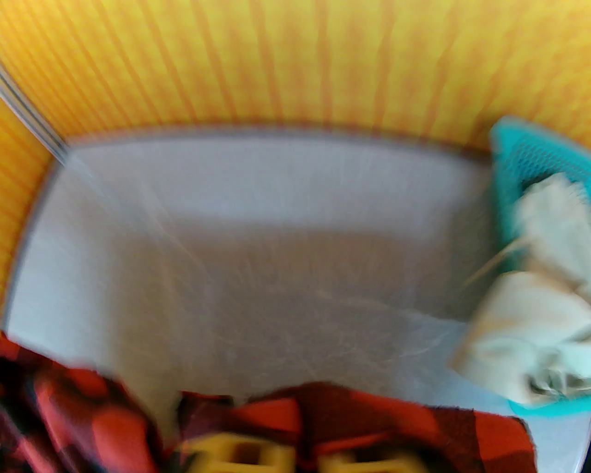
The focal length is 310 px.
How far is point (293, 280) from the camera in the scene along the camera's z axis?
36.6cm

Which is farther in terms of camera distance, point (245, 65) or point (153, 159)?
point (153, 159)

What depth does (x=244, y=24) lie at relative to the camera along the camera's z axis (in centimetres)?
28.9

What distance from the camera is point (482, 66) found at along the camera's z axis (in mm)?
262

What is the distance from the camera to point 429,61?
11.27 inches

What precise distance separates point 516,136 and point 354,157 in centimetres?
23.4

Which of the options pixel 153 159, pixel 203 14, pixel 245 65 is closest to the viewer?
pixel 203 14

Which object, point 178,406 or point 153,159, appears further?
point 153,159

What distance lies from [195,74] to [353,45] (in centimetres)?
22.5

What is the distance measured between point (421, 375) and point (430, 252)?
149 mm

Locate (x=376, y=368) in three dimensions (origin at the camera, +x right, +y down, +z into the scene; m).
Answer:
(0.093, 0.132, 0.318)

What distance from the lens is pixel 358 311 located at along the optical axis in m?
0.34

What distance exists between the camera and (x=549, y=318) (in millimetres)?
173

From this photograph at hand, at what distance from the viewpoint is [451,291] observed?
1.110 feet

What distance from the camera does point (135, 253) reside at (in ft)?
1.32

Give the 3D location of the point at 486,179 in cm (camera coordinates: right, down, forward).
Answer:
(28.8, -10.5, 38.5)

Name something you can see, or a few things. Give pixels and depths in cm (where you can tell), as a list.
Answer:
- cream trousers (544, 323): 17.5 cm
- shirt (369, 416): 7.5 cm
- teal mesh basket (521, 143)

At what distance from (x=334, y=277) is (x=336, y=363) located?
0.10 metres
